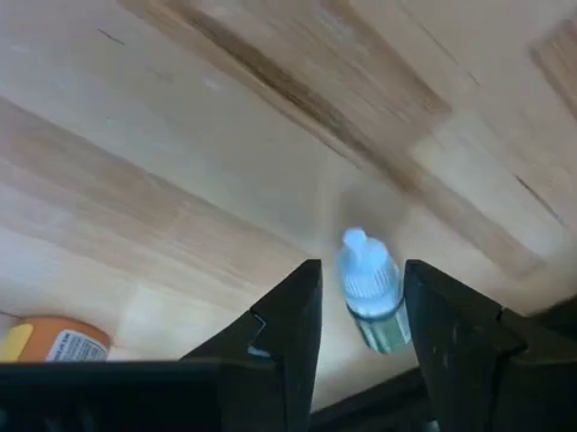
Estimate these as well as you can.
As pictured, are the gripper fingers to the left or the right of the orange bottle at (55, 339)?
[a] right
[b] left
a
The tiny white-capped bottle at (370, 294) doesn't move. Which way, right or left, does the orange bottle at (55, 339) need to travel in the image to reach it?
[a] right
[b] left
a
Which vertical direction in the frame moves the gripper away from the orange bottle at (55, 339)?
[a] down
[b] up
b
